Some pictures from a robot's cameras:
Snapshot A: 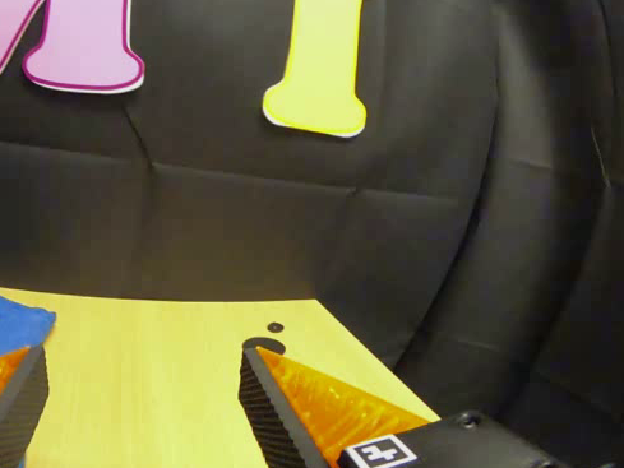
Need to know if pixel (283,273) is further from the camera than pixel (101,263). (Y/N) Y
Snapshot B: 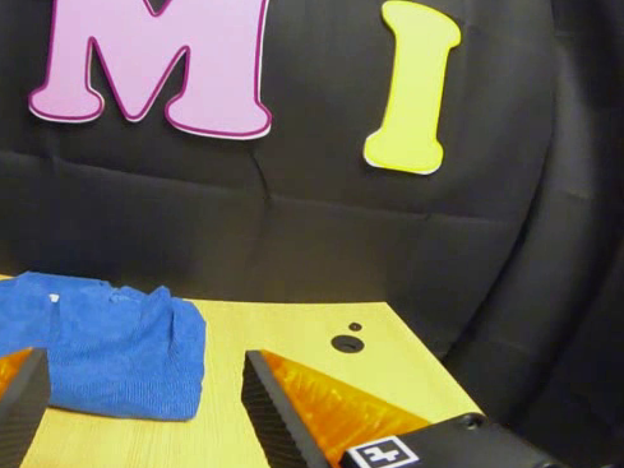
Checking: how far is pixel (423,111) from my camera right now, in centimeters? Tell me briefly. Around 62.6cm.
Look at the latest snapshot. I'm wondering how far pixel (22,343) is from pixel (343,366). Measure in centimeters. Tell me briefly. My estimate is 43.8cm.
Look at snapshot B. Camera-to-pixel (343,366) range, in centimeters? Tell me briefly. I'd estimate 57.2cm.
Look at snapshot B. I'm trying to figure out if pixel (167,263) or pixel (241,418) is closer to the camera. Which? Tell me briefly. Pixel (241,418), by the look of it.
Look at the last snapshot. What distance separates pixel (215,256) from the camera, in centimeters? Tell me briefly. Approximately 64.7cm.
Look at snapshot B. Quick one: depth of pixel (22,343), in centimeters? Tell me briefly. It's 40.4cm away.
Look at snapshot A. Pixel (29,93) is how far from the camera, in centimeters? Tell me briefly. I'd say 36.2cm.
